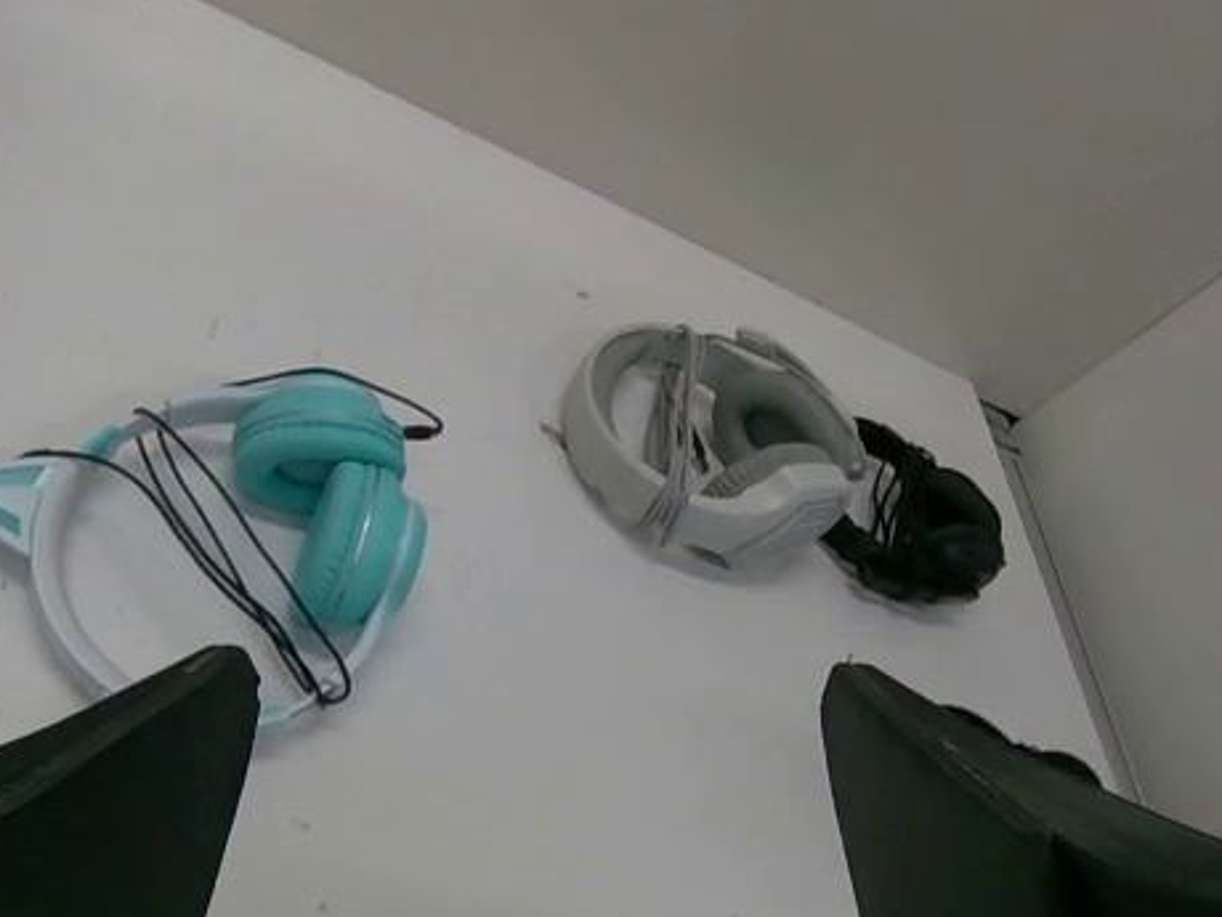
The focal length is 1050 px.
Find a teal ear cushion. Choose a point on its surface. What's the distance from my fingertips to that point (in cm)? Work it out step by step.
Where the fingertips would meet: pixel (533, 674), depth ≈ 14.9 cm
Teal ear cushion: pixel (320, 426), depth ≈ 52.4 cm
Forward = object depth - fingertip depth = 52.4 - 14.9 = 37.5 cm
Right of the fingertips ≈ -12.3 cm
Down from the fingertips ≈ -8.2 cm
Distance = √(forward² + right² + down²) = √(37.5² + (-12.3)² + (-8.2)²) = 40.3 cm
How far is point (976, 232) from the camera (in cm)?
97.5
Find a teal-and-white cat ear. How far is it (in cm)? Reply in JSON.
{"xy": [1, 495], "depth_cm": 46.6}
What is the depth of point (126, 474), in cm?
53.2
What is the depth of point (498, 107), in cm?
85.3
